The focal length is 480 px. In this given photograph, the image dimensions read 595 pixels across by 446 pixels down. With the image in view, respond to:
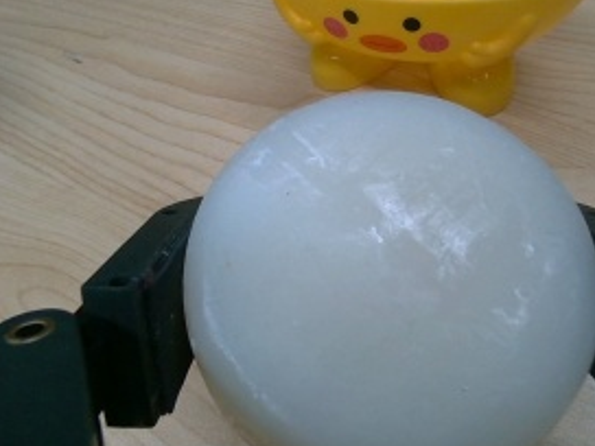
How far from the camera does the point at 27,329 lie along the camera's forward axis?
0.068 m

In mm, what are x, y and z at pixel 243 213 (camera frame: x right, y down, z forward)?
(-8, -2, 74)

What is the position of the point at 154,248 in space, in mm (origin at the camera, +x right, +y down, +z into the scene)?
(-23, 4, 78)

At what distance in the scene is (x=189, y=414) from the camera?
150mm

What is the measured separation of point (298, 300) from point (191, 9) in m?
0.243

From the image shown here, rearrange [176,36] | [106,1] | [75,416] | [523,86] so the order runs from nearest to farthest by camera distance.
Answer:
[75,416]
[523,86]
[176,36]
[106,1]

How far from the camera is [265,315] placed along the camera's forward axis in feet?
0.225

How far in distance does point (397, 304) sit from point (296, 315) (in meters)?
0.014

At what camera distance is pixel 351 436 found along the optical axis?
0.206 feet

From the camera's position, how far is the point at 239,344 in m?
0.069

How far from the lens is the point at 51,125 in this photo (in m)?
0.236

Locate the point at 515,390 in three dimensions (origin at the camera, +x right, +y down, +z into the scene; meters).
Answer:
(0.030, 0.023, 0.063)

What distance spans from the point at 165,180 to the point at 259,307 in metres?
0.144

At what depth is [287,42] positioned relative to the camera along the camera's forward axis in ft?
0.763

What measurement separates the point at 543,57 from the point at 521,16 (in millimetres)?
64

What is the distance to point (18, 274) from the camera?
7.55 inches

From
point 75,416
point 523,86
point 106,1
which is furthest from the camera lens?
point 106,1

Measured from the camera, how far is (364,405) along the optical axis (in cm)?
6.3

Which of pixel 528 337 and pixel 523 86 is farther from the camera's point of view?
pixel 523 86

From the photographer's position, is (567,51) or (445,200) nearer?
(445,200)

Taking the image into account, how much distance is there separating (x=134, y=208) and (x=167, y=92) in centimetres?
6.6

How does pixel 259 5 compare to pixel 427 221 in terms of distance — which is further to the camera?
pixel 259 5

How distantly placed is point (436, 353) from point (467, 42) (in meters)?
0.122
